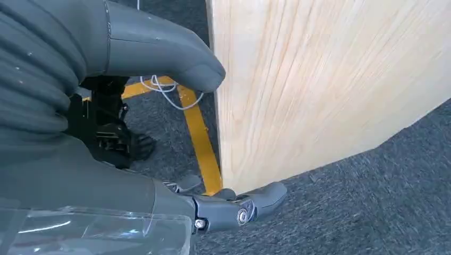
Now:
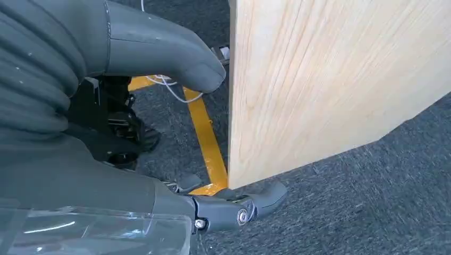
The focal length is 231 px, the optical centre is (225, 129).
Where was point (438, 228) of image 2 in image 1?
[438, 238]
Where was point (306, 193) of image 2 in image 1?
[302, 202]
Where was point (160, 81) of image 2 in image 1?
[156, 88]
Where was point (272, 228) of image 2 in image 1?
[267, 238]
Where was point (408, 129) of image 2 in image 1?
[406, 136]
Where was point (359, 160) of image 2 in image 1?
[357, 168]
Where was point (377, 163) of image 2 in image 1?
[376, 171]
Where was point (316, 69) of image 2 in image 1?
[303, 83]
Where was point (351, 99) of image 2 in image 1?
[344, 110]
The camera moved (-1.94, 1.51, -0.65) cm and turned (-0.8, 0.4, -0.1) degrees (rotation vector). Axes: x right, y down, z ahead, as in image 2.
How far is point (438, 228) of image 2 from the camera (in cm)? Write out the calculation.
Same point in image 1: (438, 238)
Lens distortion: small
With the camera's turn undone = (438, 238) rotated by (0.8, -0.4, 0.1) degrees = (433, 234)
Shift in y = 234 - 228 = 6 px, too small to triangulate
Depth ≈ 67.8 cm
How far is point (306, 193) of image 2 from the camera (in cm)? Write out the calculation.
Same point in image 1: (302, 202)
Lens distortion: small
With the camera's turn undone = (302, 202) rotated by (0.8, -0.4, 0.1) degrees = (300, 198)
Shift in x = 300 - 306 = -6 px, too small to triangulate
Depth ≈ 71.8 cm
